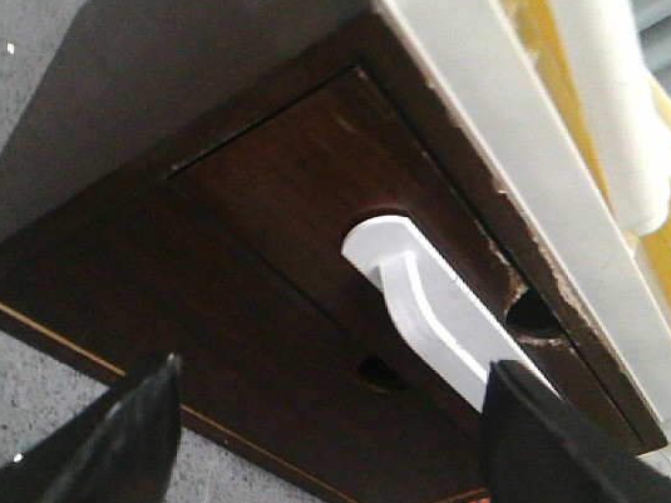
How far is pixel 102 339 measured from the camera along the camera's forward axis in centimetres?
27.4

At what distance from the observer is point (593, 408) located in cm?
33.7

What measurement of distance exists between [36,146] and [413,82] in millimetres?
179

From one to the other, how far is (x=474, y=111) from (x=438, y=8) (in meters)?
0.040

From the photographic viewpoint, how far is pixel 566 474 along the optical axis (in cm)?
8.3

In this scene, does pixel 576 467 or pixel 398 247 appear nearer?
pixel 576 467

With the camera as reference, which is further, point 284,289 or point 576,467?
point 284,289

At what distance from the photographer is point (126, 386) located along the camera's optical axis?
9.6cm

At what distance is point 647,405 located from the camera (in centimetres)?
34.2

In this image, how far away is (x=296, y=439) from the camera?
349 millimetres

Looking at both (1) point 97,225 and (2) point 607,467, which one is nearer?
(2) point 607,467

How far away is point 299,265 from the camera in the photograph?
0.799ft

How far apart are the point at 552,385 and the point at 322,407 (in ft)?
0.385

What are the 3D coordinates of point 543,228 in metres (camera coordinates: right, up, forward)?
(0.083, 0.009, 0.248)

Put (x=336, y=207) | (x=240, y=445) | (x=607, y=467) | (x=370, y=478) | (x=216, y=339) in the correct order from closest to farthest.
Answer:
(x=607, y=467)
(x=336, y=207)
(x=216, y=339)
(x=240, y=445)
(x=370, y=478)

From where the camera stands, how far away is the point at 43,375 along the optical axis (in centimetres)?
27.6

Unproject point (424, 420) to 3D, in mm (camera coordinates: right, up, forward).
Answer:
(48, -91, 339)

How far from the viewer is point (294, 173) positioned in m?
0.210

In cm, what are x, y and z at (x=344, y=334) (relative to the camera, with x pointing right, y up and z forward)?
(0.4, -3.7, 27.8)

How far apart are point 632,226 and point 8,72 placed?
1.042 feet

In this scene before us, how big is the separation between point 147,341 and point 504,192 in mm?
166

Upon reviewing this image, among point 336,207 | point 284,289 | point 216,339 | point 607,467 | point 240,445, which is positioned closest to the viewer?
point 607,467

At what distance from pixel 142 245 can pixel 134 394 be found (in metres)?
0.147
